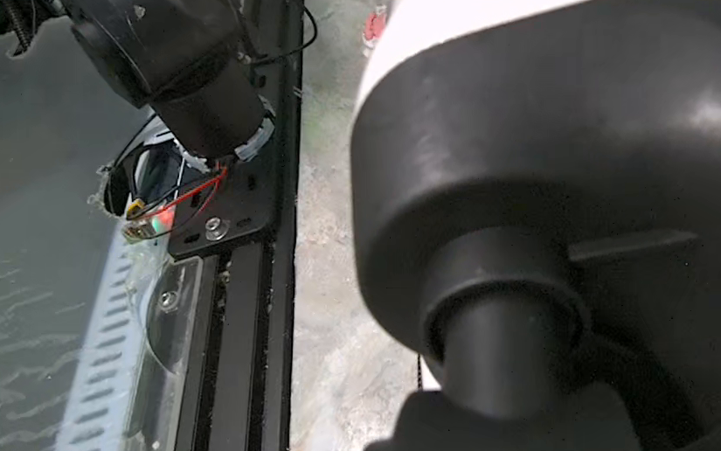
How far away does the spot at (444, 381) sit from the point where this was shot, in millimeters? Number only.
73

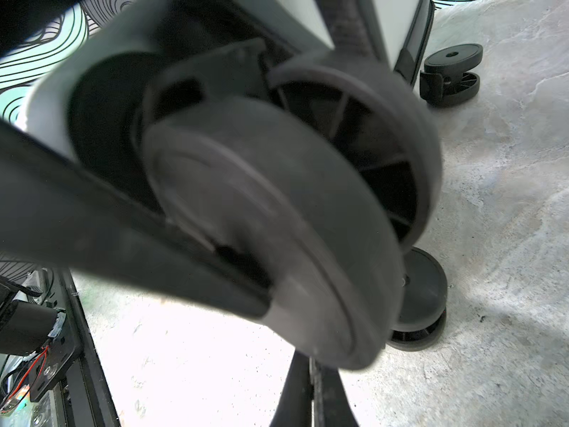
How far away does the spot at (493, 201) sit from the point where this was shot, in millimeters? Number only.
190

